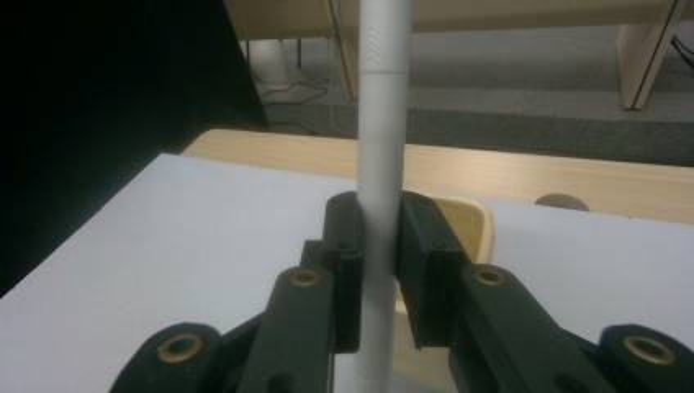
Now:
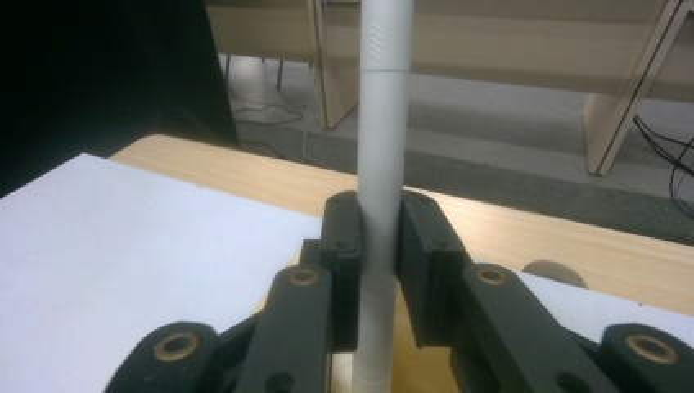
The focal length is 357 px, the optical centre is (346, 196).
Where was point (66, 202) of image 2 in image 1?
[159, 193]
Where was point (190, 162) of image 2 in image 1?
[245, 149]
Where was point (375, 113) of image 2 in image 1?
moved
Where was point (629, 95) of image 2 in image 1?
[662, 20]
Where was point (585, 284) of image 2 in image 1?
[585, 208]
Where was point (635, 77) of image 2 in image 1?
[668, 1]
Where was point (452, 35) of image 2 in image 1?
out of view
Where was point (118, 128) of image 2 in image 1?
[165, 127]
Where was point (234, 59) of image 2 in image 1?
[253, 44]
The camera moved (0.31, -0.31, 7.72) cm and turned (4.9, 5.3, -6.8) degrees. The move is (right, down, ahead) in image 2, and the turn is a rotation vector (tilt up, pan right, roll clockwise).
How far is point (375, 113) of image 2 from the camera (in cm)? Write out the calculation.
Match in image 1: it moved, so can't triangulate
Estimated depth ≈ 8.7 cm
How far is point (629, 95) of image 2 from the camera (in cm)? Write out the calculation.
Match in image 1: (662, 20)
Lens distortion: small
With the camera's turn undone = (662, 20) rotated by (-4.9, -5.3, 6.8) degrees = (613, 100)
Shift in x = 613 - 629 = -16 px
Pixels from centre = 613 - 346 = 267 px
Depth = (focal length × move right - pixels from centre × move ahead) / shift = (357 × 0.31 - 267 × 7.72) / (-16) = (110.67 - 2061.24) / (-16) = -1950.57 / (-16) = 121.9 cm
